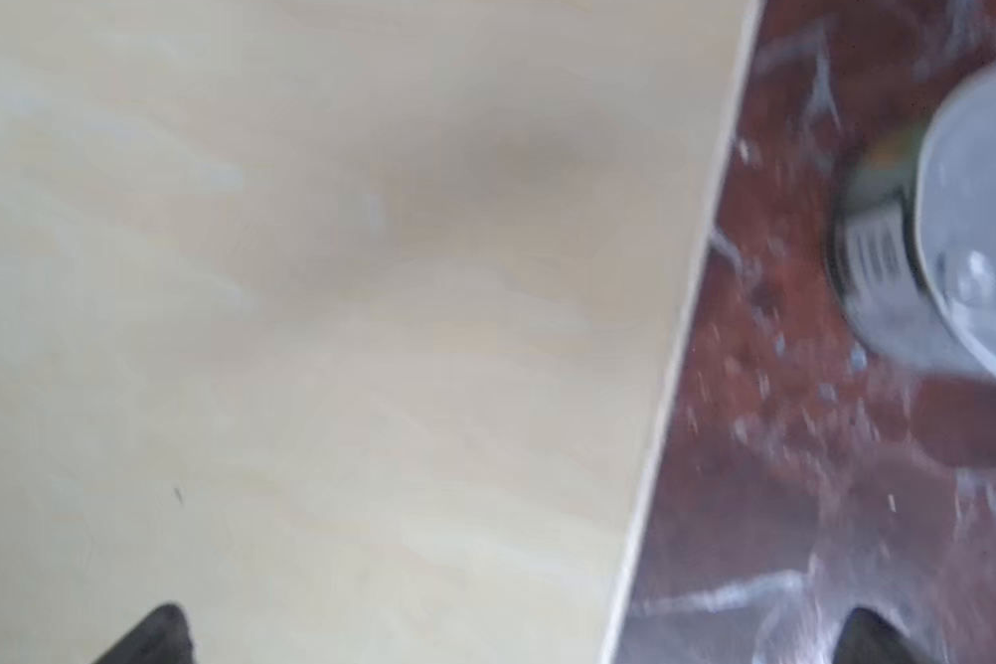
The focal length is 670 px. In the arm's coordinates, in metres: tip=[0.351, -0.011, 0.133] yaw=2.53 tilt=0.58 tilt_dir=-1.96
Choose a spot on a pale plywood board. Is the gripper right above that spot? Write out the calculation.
Pale plywood board: pixel (141, 235)
Spot straight below the gripper: (554, 501)
Error right in the image ≈ -0.124 m
Error up in the image ≈ 0.066 m
Image right, in the arm's axes = (cos(yaw), sin(yaw)) = (cos(2.53), sin(2.53)) = (-0.819, 0.574)
Image up, in the arm's axes = (-sin(yaw), cos(yaw)) = (-0.574, -0.819)
Move = error right * image right + error up * image up = -0.124 * (-0.819, 0.574) + 0.066 * (-0.574, -0.819) = (0.064, -0.125) m
New position = tip + move = (0.351, -0.011) + (0.064, -0.125) = (0.415, -0.136) m
Length of the move = sqrt(0.064^2 + (-0.125)^2) = 0.140 m
Lined up (within 0.02 m)? 0.140 >= 0.02, so no
